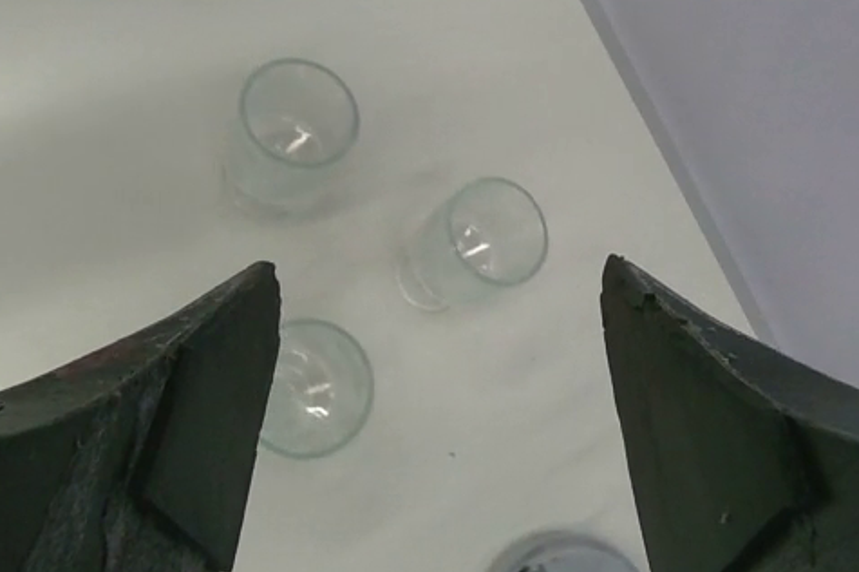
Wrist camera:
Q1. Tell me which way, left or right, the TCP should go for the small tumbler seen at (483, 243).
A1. right

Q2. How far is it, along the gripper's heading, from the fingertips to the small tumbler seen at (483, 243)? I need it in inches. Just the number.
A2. 7.6

